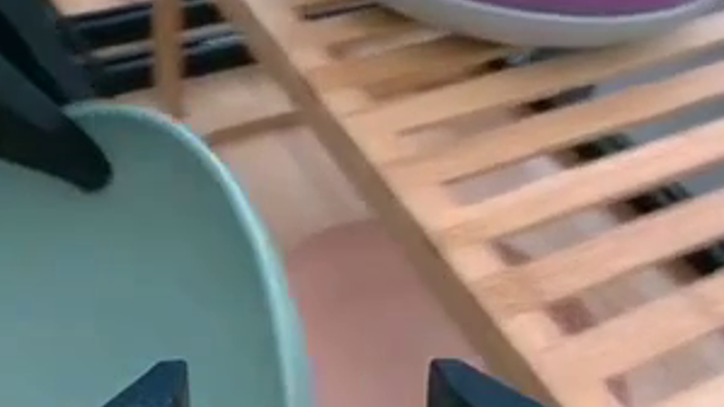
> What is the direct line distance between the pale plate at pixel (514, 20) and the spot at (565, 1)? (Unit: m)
About 0.017 meters
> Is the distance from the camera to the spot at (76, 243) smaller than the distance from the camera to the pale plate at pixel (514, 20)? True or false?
True
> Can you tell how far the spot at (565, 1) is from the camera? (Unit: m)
About 0.288 meters
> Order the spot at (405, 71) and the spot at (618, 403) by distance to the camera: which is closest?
The spot at (618, 403)
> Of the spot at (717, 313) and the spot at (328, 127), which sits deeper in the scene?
The spot at (328, 127)
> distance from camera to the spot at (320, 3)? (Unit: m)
About 0.329 meters
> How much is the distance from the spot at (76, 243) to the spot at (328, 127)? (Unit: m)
About 0.109 meters
